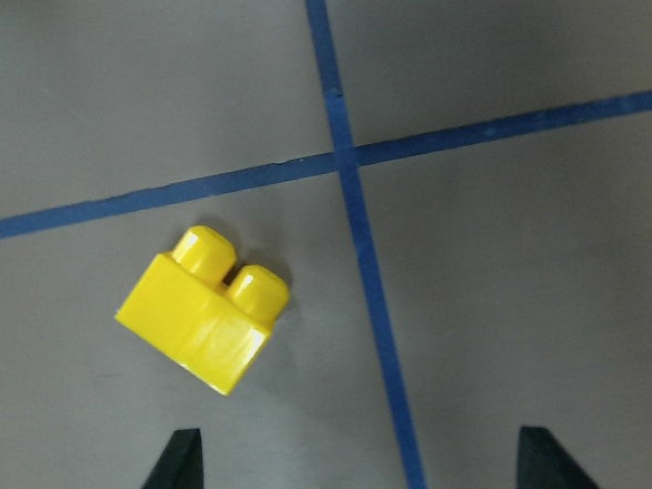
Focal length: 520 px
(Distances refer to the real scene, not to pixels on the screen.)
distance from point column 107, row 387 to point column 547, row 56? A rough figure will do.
28 centimeters
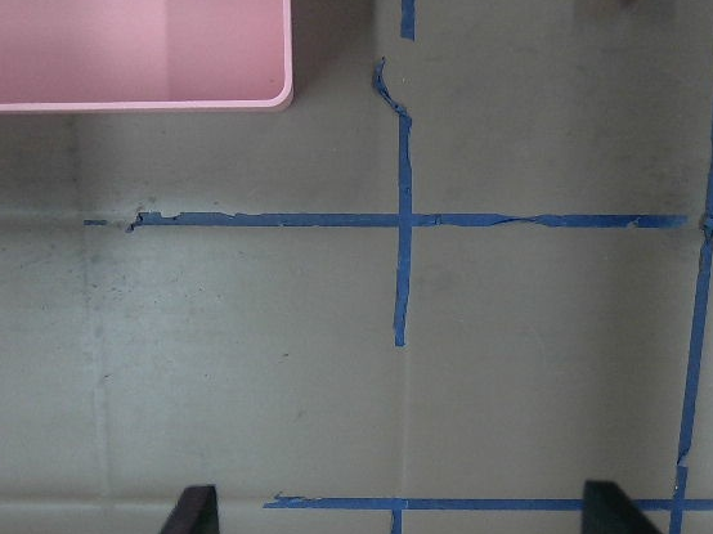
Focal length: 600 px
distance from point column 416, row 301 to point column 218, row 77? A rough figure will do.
23 centimeters
